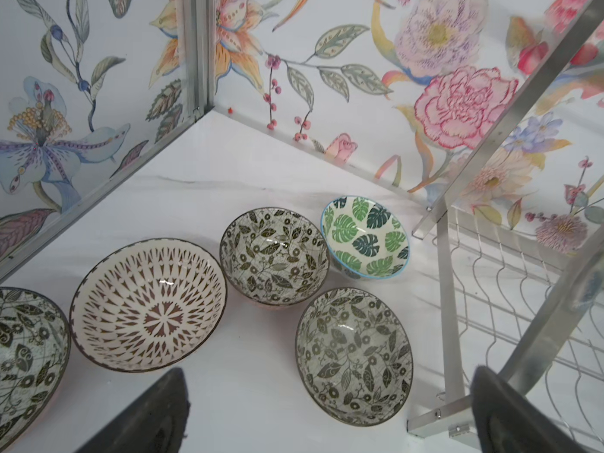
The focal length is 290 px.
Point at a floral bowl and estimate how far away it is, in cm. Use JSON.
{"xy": [272, 245], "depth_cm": 36.2}
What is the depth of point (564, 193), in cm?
52.0
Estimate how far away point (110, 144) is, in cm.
41.2
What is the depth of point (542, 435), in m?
0.07
